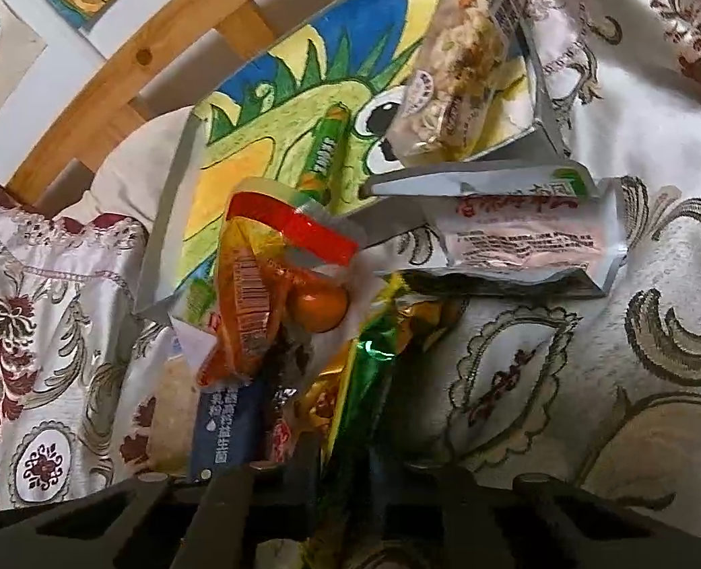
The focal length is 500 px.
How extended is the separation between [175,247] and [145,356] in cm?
10.9

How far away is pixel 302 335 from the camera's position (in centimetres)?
26.9

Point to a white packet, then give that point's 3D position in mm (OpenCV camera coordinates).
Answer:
(524, 236), at (74, -21, 206)

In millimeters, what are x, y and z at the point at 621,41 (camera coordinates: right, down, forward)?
(143, -132, 216)

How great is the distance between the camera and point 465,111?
0.746ft

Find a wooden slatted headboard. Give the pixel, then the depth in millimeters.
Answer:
(175, 28), 455 millimeters

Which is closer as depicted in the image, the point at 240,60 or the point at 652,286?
the point at 652,286

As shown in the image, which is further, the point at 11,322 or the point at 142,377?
the point at 11,322

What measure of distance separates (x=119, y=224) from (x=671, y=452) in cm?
51.7

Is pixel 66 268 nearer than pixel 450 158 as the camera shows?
No

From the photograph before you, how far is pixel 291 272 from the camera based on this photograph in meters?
0.238

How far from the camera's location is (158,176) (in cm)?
51.2

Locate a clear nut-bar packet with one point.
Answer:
(460, 62)

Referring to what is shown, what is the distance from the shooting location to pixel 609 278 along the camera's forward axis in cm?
17.0

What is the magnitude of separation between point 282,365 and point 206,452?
0.061m

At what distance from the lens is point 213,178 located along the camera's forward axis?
0.475 meters

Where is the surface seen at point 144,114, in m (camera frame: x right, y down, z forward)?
(-0.239, -0.203, 0.531)

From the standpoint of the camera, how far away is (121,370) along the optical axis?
406 mm

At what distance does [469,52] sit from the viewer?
0.715ft

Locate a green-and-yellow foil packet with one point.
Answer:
[372, 371]

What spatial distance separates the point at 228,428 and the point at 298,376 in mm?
45
